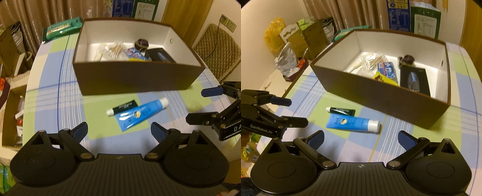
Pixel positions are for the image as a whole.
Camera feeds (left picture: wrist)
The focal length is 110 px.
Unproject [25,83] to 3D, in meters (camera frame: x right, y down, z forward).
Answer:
(-0.647, -0.092, 0.561)

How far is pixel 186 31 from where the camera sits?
72.9 centimetres

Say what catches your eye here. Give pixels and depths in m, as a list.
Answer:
- tabletop [49,84]: 0.285 m
- brown cardboard box [135,78]: 0.242 m

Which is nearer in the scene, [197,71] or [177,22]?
[197,71]

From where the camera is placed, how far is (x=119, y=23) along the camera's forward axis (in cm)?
32.9

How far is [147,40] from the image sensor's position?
0.408 metres

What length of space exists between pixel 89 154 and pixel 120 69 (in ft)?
0.568

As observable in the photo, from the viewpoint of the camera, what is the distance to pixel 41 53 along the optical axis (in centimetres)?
34.6

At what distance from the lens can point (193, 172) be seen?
0.039m

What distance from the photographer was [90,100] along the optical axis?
27.6 centimetres

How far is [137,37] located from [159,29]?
93 millimetres

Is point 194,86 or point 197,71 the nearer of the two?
point 197,71

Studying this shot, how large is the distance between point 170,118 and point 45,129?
31.7cm

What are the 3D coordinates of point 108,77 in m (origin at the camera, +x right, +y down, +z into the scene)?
(-0.024, -0.039, 0.227)

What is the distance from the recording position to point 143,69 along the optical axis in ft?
0.715

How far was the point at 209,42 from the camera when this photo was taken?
2.069 feet

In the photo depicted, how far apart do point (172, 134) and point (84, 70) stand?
7.08 inches

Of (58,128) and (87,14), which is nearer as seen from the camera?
(58,128)
